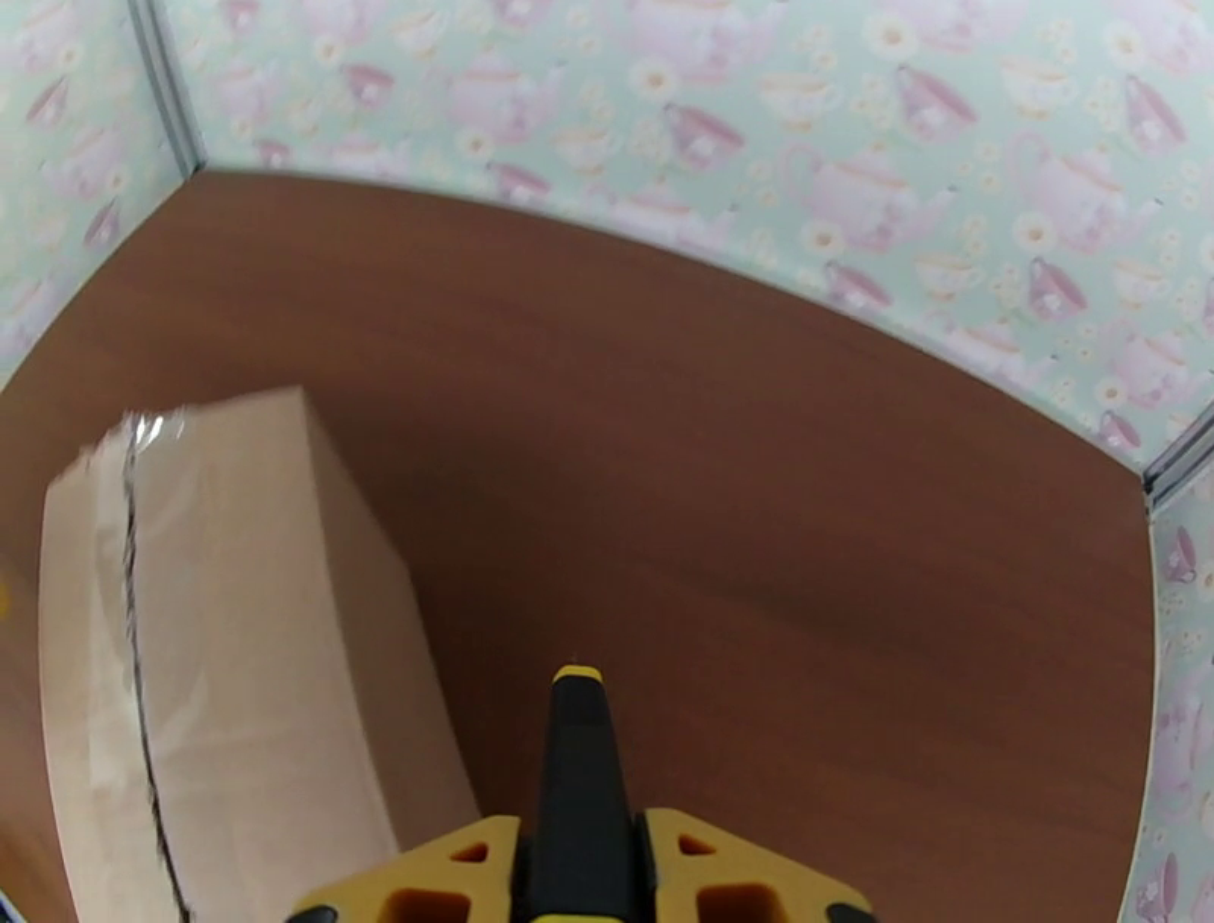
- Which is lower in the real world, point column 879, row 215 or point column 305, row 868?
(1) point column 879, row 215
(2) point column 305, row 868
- (1) point column 879, row 215
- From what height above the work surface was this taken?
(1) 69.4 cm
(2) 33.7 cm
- (2) 33.7 cm
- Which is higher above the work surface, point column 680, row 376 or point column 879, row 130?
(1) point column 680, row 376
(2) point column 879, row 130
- (2) point column 879, row 130
